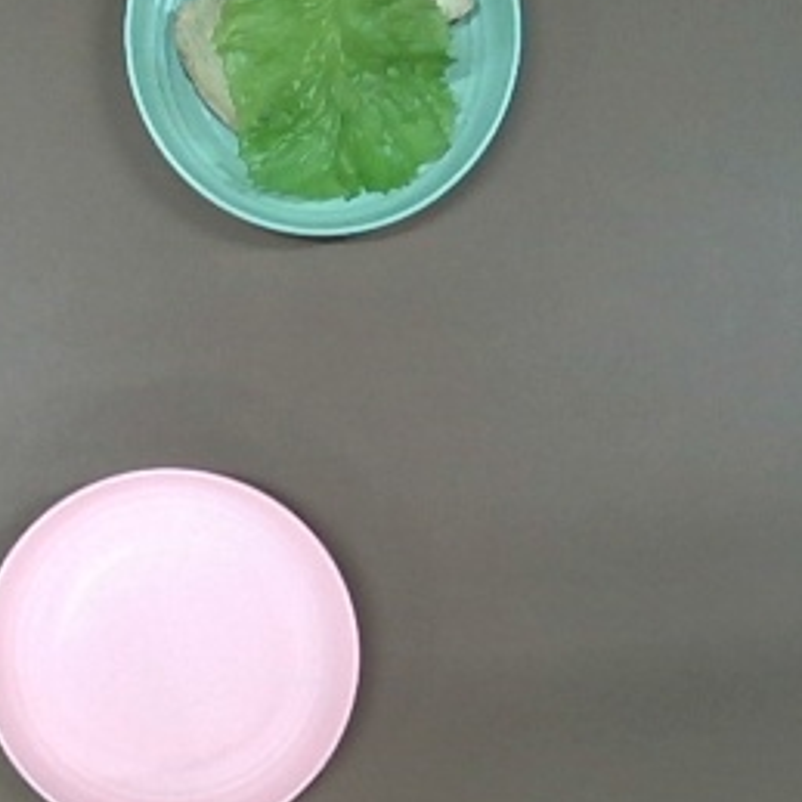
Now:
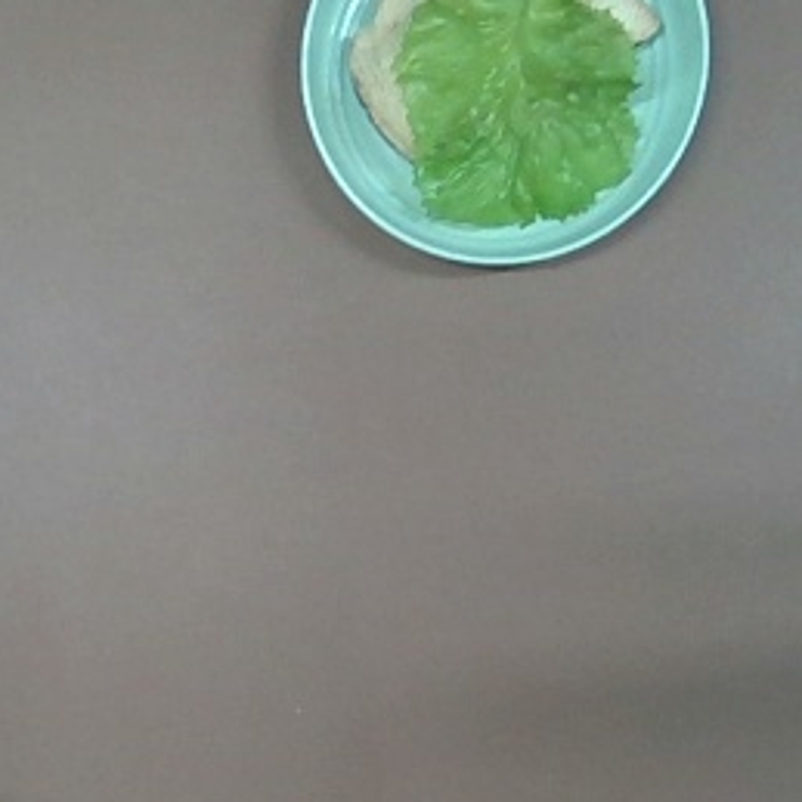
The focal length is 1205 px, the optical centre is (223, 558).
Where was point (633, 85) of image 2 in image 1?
[449, 60]
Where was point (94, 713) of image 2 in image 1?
out of view
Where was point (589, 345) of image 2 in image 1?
[415, 316]
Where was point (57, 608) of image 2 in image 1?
out of view
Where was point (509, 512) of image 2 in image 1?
[340, 481]
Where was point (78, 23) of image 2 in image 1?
out of view
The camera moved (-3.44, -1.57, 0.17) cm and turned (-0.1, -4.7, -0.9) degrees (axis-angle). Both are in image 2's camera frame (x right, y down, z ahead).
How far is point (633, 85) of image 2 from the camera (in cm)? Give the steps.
In image 1: (449, 60)
Lens distortion: small
Corrected for the turn = (449, 60) rotated by (0.1, 4.7, 0.9) degrees = (561, 52)
Disparity in x = 561 - 633 = -72 px
Pixels from centre = 561 - 223 = 338 px
Depth = (focal length * move right - pixels from centre * move ahead) / disparity = (1205 * (-3.44) - 338 * 0.17) / (-72) = (-4145.2 - 57.46) / (-72) = -4202.66 / (-72) = 58.4 cm
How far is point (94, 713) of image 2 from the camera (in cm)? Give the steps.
In image 1: out of view, so can't triangulate
Depth by eye ~ 65.7 cm
